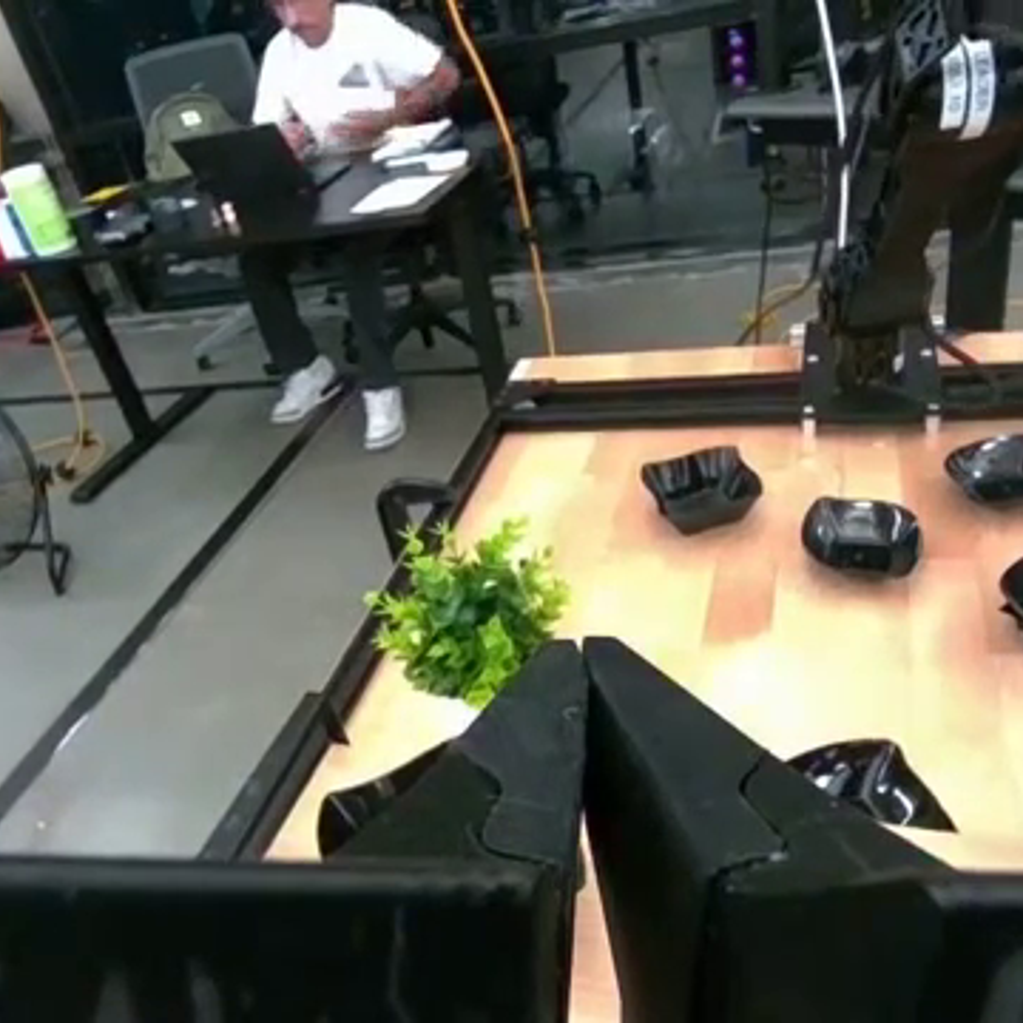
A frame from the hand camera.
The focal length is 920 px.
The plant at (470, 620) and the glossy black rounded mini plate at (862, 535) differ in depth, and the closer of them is the plant.
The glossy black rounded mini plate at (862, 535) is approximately 5.5 centimeters in width.
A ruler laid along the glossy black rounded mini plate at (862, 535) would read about 8.3 centimeters.
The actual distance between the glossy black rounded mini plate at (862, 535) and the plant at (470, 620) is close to 31.3 centimeters.
